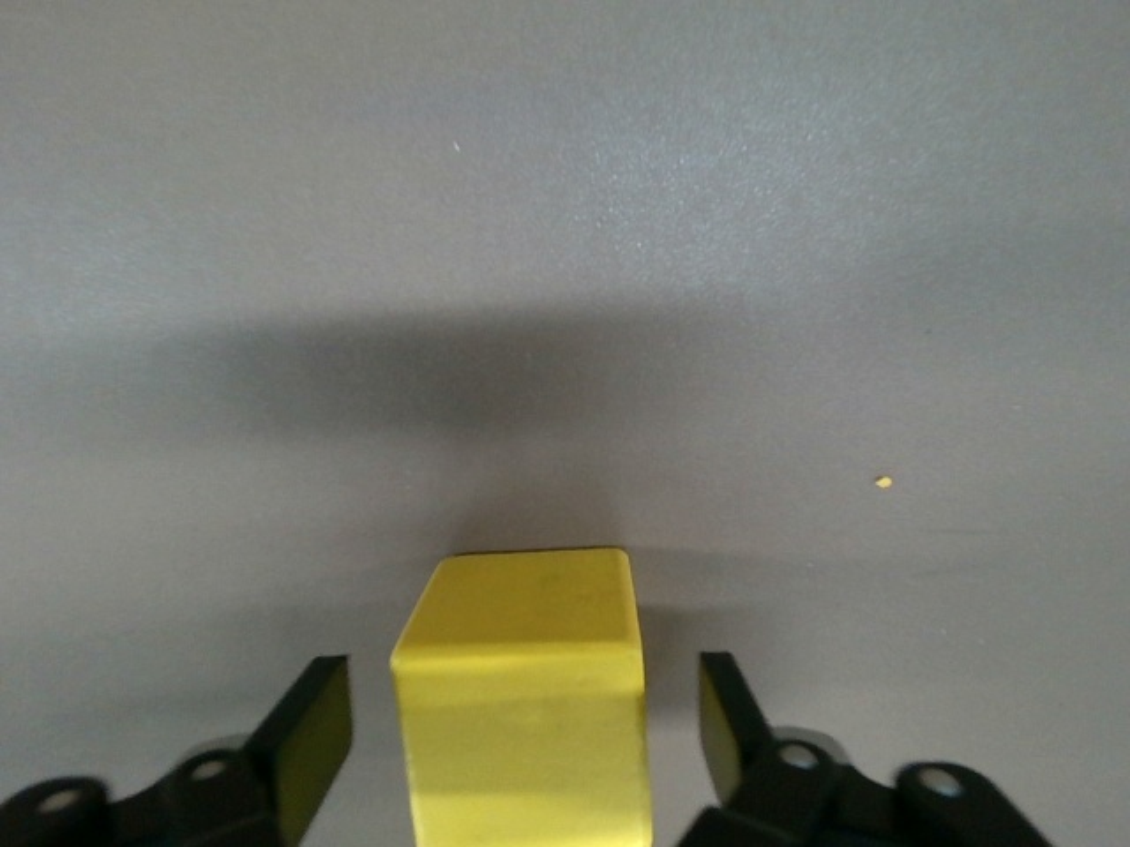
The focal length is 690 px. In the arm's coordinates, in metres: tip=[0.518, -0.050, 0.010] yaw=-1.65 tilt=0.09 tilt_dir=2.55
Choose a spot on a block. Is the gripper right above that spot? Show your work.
Block: pixel (519, 699)
Where the gripper would land: (524, 674)
Error right in the image: about 0.002 m
Error up in the image: about 0.011 m (as if seen from straight overhead; perspective puts the point's pixel below the landing spot)
Image right, in the arm's axes = (cos(yaw), sin(yaw)) = (cos(-1.65), sin(-1.65)) = (-0.079, -0.997)
Image up, in the arm's axes = (-sin(yaw), cos(yaw)) = (0.997, -0.079)
Move = error right * image right + error up * image up = 0.002 * (-0.079, -0.997) + 0.011 * (0.997, -0.079) = (0.011, -0.003) m
Target = tip + move = (0.518, -0.050) + (0.011, -0.003) = (0.529, -0.053) m
Length of the move = sqrt(0.011^2 + (-0.003)^2) = 0.011 m
Lined up (within 0.02 m)? 0.011 < 0.02, so yes
